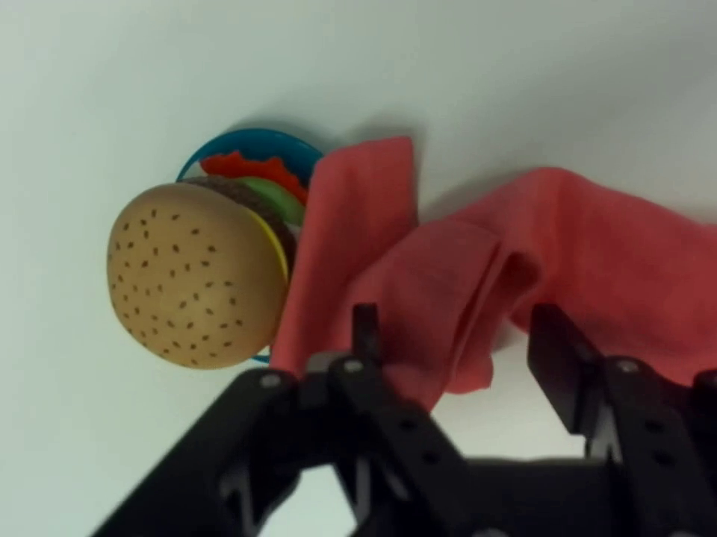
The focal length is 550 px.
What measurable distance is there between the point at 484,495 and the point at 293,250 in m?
0.119

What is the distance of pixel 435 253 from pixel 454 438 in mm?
87

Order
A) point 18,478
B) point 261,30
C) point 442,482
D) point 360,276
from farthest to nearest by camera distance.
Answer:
point 18,478
point 261,30
point 360,276
point 442,482

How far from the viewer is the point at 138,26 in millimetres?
233

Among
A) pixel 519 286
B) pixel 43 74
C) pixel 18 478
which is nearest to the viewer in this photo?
pixel 519 286

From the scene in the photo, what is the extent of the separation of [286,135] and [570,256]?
107mm

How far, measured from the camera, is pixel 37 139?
271 mm

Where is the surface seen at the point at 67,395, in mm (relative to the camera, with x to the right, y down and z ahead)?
(-162, 71, 302)

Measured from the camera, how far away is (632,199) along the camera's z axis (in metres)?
0.164

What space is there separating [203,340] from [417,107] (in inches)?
4.27

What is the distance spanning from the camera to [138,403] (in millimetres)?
281

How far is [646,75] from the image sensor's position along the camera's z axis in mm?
165

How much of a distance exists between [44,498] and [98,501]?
0.048m

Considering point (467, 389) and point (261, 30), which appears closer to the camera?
point (467, 389)

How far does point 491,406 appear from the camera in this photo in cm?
20.5

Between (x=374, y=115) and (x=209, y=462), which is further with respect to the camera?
(x=374, y=115)

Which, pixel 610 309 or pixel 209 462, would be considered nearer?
pixel 209 462

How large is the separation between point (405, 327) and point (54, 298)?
0.714 feet

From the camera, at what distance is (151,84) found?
0.775 ft

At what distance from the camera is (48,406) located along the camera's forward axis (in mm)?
311

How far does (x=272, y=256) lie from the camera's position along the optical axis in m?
0.176

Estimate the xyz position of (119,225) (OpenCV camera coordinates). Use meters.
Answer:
(-0.082, -0.015, 0.187)

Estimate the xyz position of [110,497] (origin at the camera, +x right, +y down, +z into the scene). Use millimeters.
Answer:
(-140, 129, 305)
